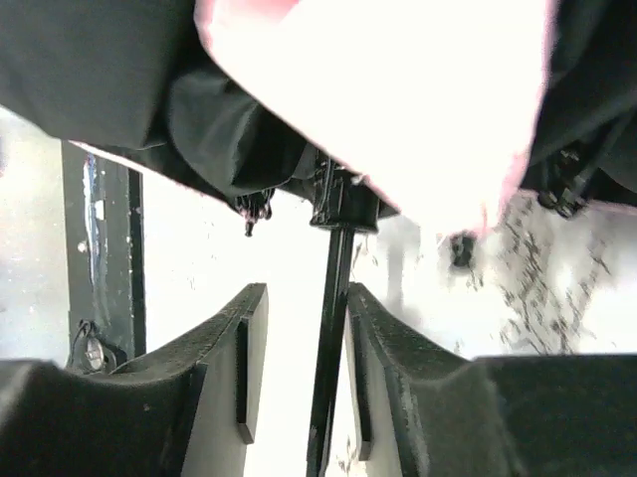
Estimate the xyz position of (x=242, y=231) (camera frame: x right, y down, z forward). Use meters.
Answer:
(-0.045, -0.005, 0.225)

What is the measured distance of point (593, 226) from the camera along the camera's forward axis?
0.401 ft

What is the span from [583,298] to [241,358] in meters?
0.109

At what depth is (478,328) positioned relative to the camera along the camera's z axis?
147 mm

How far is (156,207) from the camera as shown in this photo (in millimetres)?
281

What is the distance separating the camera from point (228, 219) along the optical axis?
0.233 m

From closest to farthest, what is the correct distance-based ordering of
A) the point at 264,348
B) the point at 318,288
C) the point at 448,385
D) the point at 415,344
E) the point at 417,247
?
the point at 448,385 < the point at 415,344 < the point at 264,348 < the point at 417,247 < the point at 318,288

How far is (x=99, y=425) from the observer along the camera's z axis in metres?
0.044

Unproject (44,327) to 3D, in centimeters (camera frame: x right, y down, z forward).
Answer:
(-32.2, 10.1, 44.9)

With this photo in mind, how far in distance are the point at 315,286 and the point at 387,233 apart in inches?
1.94

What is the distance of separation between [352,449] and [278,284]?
9.0 cm

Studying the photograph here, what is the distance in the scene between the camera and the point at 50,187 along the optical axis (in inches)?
15.94

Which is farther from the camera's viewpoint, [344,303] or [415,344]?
[344,303]

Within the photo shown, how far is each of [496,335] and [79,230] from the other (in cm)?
37.1

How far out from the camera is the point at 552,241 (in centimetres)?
13.0

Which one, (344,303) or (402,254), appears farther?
(402,254)

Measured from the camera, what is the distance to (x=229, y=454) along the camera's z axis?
0.290ft
